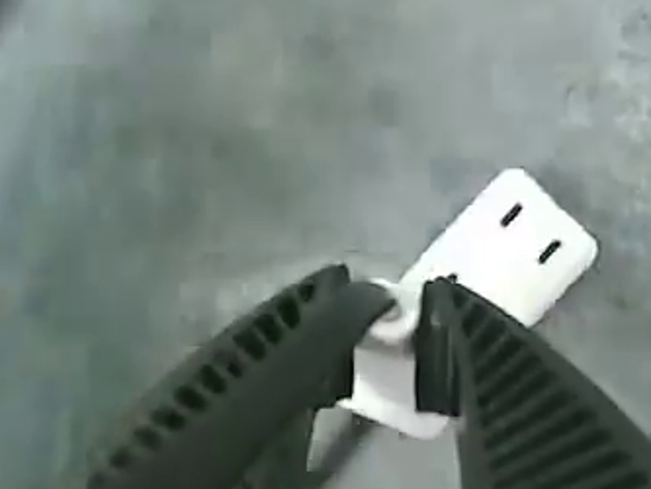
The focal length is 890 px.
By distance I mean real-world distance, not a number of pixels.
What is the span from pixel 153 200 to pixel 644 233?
5.08 inches

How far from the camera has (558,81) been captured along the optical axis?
0.228 meters

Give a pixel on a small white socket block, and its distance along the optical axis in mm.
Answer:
(507, 243), 206 mm

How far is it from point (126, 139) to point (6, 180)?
3.4 centimetres

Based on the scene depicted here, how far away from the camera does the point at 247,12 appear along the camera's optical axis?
0.800 ft

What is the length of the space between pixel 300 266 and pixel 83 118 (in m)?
0.073

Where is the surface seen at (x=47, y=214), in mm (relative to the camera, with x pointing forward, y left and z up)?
(247, 74, 9)

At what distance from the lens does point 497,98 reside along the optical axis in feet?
0.757

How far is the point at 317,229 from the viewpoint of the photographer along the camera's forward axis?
23.5 cm

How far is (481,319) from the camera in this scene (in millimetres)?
120

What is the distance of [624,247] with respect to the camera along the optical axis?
222 mm

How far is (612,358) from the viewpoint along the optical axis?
22.1 centimetres

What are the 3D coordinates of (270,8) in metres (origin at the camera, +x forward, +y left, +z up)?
(0.243, 0.015, 0.065)

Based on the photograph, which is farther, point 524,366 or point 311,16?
point 311,16

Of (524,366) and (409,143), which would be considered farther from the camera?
(409,143)

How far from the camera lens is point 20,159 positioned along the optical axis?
250mm

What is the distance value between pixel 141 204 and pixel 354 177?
0.057 metres
